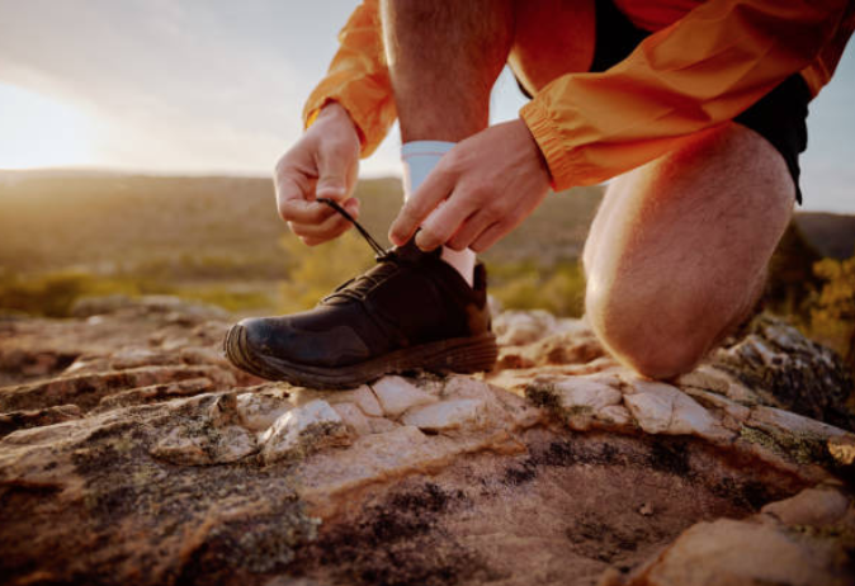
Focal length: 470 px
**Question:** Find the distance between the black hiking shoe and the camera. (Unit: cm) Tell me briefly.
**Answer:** 47.7 cm, roughly.

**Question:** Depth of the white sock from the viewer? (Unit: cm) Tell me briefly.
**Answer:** Depth: 50.7 cm.

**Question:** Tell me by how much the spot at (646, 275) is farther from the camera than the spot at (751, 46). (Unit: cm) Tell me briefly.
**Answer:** 10.9 cm.

